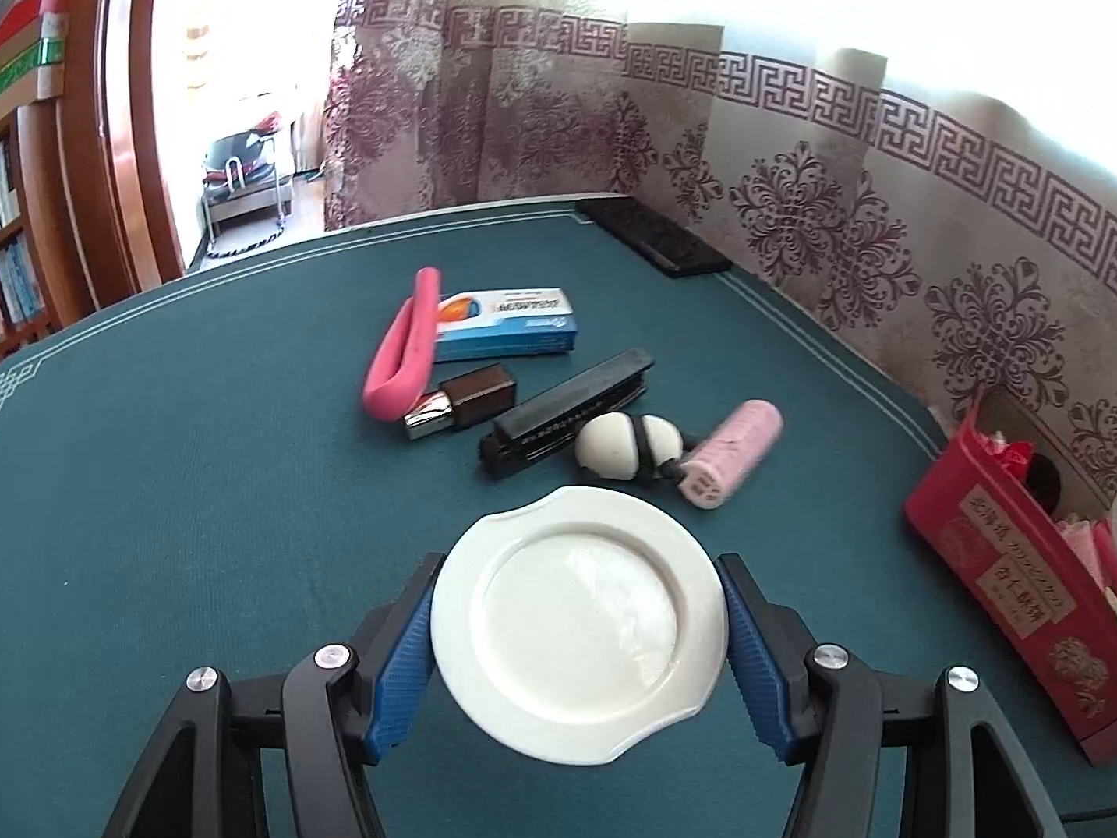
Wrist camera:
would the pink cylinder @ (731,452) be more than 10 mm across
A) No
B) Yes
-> B) Yes
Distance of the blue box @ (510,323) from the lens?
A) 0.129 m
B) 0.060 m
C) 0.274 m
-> C) 0.274 m
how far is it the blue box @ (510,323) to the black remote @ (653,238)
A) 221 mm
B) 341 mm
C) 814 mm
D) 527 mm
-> A) 221 mm
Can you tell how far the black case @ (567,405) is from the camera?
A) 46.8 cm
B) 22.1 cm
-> B) 22.1 cm
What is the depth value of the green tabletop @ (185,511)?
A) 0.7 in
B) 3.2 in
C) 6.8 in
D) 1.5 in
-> C) 6.8 in
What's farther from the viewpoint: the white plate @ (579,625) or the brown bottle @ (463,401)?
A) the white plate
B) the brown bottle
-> B) the brown bottle
